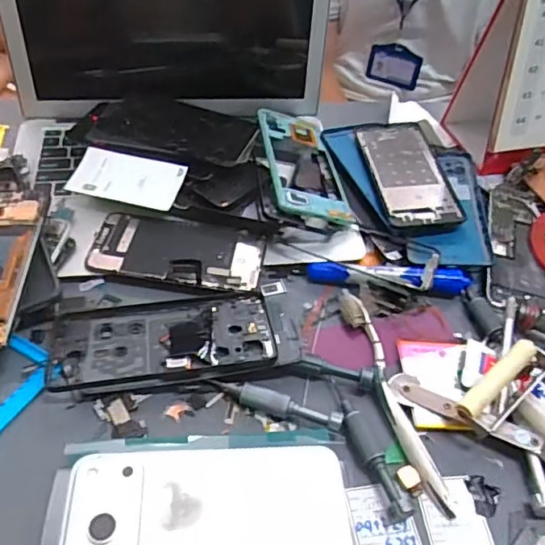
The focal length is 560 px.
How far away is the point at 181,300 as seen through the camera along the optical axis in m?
0.46

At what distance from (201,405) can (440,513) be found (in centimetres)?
17.3

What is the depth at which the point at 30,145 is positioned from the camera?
0.56 metres

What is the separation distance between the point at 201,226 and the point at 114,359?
151 millimetres

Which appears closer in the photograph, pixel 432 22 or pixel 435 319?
pixel 435 319

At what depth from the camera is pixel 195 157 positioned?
52.0cm

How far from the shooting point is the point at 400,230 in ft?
1.68

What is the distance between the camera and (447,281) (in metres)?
0.47

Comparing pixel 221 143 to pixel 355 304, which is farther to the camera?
pixel 221 143

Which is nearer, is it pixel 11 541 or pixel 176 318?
pixel 11 541

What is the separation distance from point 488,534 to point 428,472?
0.05m

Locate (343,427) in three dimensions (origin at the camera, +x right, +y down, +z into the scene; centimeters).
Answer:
(4.8, 10.7, 38.2)

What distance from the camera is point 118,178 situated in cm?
51.0

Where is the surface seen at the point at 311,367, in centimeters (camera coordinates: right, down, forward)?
(2.9, 7.0, 40.9)

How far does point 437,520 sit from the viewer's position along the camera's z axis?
1.159ft

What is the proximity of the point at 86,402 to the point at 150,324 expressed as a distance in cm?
7.7

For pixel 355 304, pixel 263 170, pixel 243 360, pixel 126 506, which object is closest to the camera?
pixel 126 506

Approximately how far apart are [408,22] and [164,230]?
735mm

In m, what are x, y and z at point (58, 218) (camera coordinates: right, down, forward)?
(-0.187, -0.047, 0.486)

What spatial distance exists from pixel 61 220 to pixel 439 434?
355 mm

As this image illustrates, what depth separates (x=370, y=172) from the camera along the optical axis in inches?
21.96

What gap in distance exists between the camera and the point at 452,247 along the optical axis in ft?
1.65

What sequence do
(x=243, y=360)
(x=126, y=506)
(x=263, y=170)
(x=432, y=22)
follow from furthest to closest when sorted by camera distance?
(x=432, y=22)
(x=263, y=170)
(x=243, y=360)
(x=126, y=506)
